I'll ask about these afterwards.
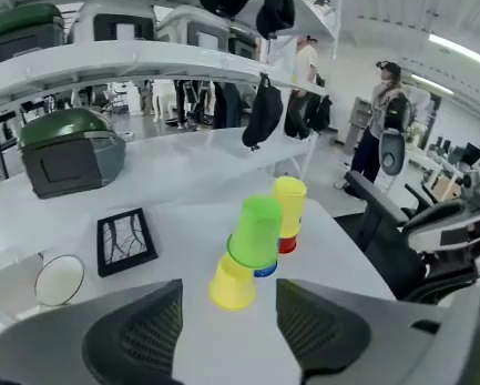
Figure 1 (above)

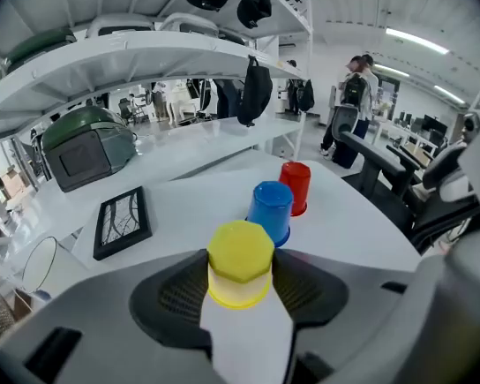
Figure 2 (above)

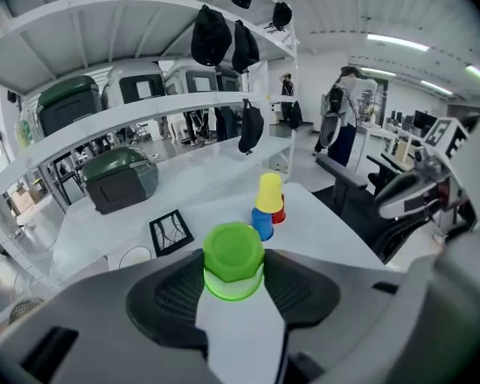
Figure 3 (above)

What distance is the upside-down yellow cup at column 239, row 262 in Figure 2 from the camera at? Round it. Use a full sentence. The camera is separated from the upside-down yellow cup at column 239, row 262 in Figure 2 by 9 cm.
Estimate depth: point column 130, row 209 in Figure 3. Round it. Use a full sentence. Looking through the camera, point column 130, row 209 in Figure 3 is about 47 cm away.
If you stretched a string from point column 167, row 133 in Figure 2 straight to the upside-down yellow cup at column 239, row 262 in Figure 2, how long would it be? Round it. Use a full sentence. The 3D distance between point column 167, row 133 in Figure 2 and the upside-down yellow cup at column 239, row 262 in Figure 2 comes to 89 cm.
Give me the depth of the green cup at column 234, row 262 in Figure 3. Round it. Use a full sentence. The distance from the camera to the green cup at column 234, row 262 in Figure 3 is 9 cm.
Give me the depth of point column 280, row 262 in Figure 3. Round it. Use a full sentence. The distance from the camera to point column 280, row 262 in Figure 3 is 8 cm.
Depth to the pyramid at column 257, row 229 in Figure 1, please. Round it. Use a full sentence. The photo places the pyramid at column 257, row 229 in Figure 1 at a depth of 18 cm.
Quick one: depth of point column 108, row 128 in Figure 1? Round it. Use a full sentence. Along the camera's viewing axis, point column 108, row 128 in Figure 1 is 42 cm out.
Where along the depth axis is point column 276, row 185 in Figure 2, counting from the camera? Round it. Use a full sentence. The range from the camera to point column 276, row 185 in Figure 2 is 17 cm.
